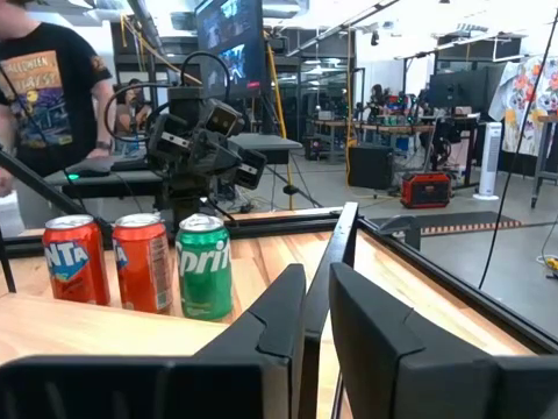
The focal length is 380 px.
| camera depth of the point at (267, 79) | 108 centimetres |
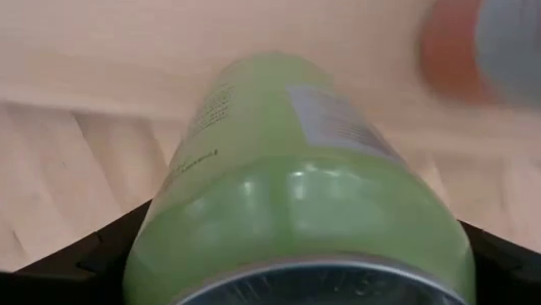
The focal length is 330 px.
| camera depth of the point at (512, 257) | 7 centimetres |
